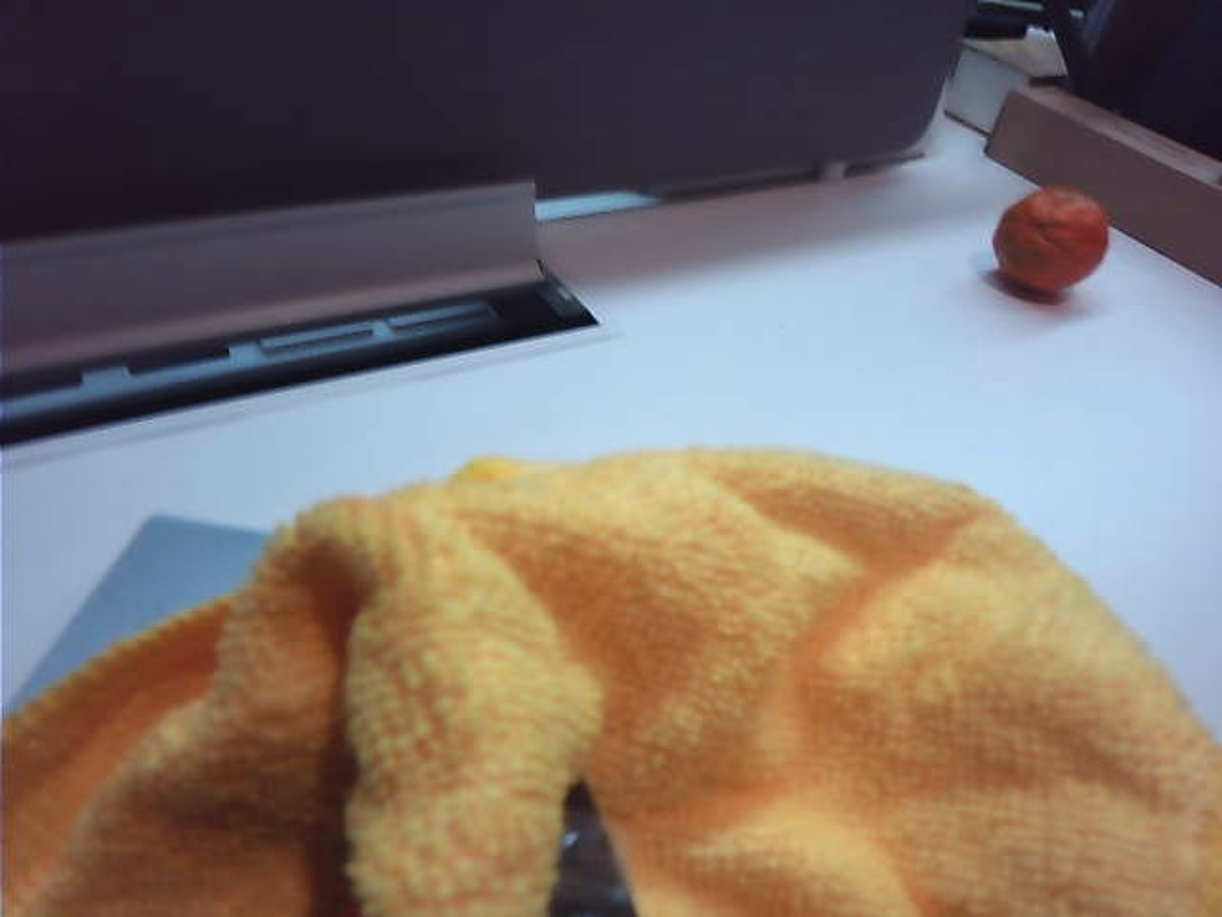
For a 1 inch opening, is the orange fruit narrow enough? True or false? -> False
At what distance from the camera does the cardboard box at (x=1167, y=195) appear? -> Roughly 29 inches
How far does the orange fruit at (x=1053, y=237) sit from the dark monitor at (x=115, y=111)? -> Roughly 24 inches
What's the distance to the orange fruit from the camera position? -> Roughly 25 inches
